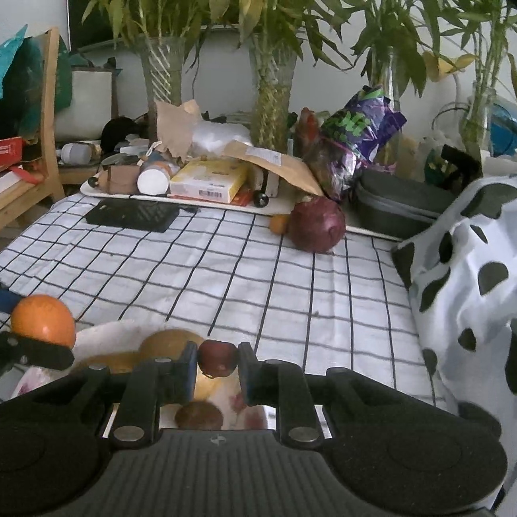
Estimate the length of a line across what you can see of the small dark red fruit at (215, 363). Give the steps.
Physical size ≈ 1.6 cm
Edge pixels: (214, 377), (219, 341)
Size in pixels = √((219 - 214)² + (377 - 341)²) = 36 px
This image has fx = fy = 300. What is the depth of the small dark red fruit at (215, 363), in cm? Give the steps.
Distance from the camera = focal length × physical size / size in pixels = 300 × 1.6 / 36 = 13.3 cm
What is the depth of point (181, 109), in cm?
52.1
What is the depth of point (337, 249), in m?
0.39
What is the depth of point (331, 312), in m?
0.30
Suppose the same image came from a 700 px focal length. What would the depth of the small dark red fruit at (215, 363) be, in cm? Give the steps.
Distance from the camera = focal length × physical size / size in pixels = 700 × 1.6 / 36 = 31.1 cm
